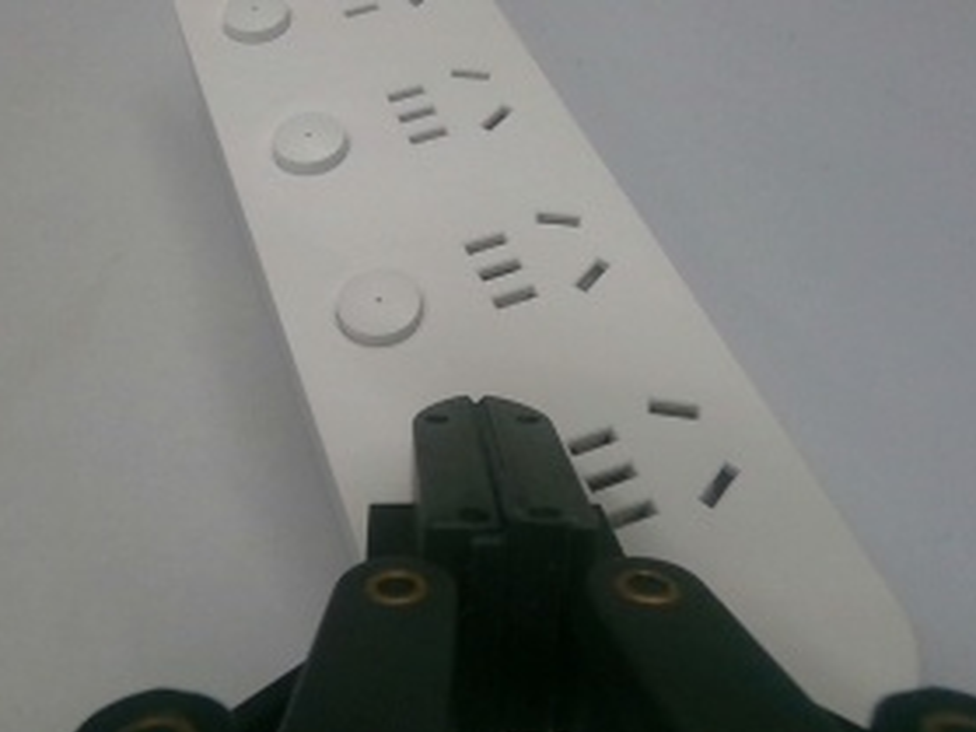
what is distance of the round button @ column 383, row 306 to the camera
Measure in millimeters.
I'd say 127 millimeters.
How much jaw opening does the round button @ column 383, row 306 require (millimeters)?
Somewhere near 14 millimeters.
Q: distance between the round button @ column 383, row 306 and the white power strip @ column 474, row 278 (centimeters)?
My estimate is 1.7 centimeters.
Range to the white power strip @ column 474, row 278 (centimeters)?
Looks like 13.0 centimeters.
